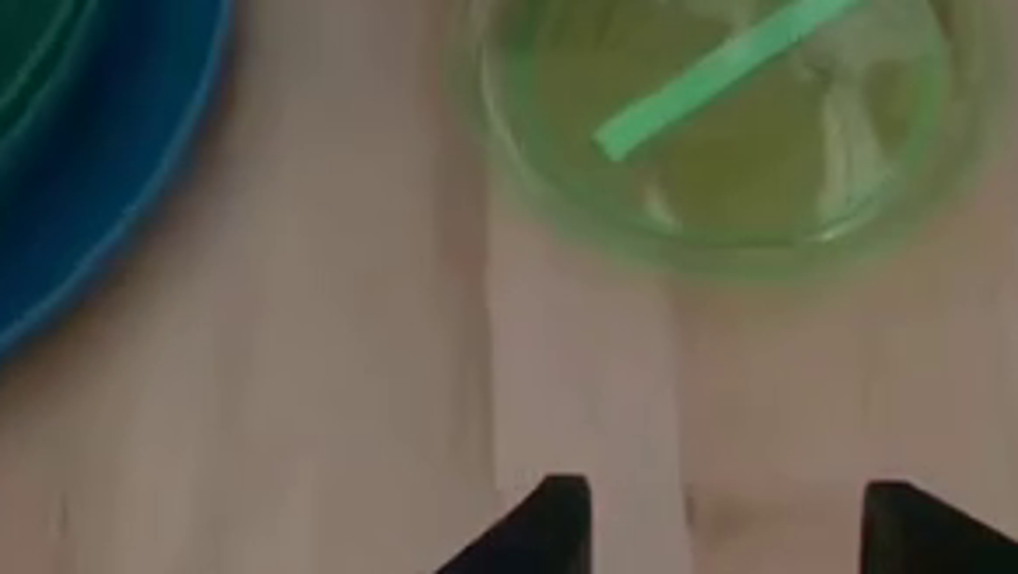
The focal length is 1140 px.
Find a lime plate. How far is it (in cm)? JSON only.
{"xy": [718, 75], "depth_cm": 33.2}
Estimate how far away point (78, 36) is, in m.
0.291
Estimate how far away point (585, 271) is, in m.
0.307
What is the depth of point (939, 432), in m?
0.288
